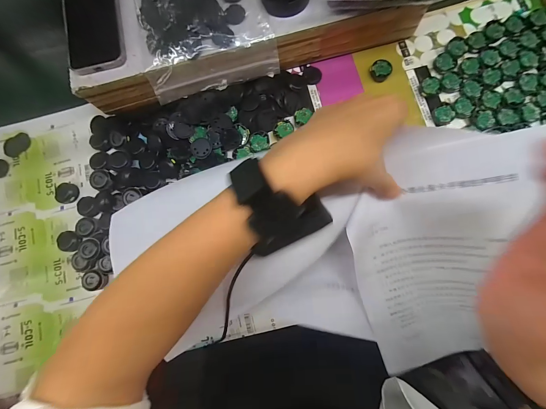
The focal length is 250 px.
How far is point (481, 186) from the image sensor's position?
0.703 feet

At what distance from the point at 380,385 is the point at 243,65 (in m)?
0.47

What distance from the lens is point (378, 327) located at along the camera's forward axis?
318 millimetres

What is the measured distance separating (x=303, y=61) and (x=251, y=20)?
93mm

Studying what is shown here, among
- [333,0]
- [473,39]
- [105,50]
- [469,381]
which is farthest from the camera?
[473,39]

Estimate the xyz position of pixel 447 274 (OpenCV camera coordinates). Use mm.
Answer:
(194, 78, 274)

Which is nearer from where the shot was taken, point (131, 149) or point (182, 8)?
point (182, 8)

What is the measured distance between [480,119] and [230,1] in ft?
1.26

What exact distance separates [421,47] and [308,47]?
181mm

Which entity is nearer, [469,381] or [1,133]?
[469,381]

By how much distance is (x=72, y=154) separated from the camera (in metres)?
0.38

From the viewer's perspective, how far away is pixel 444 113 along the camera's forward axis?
35.1 centimetres

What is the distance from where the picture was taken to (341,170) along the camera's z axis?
0.546ft

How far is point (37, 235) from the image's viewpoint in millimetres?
367

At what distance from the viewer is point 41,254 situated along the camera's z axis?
1.165 ft

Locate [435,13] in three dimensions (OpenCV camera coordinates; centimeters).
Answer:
(25.4, -29.9, 38.4)

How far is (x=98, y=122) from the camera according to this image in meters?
0.39

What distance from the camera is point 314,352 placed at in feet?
1.16

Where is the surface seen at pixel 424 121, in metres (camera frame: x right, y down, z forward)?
(0.223, -0.122, 0.362)

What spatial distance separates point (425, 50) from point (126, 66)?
0.43 meters

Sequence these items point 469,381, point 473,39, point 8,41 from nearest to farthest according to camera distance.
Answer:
point 469,381, point 473,39, point 8,41

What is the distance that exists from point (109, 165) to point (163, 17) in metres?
0.21

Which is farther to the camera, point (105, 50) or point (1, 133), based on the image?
point (1, 133)
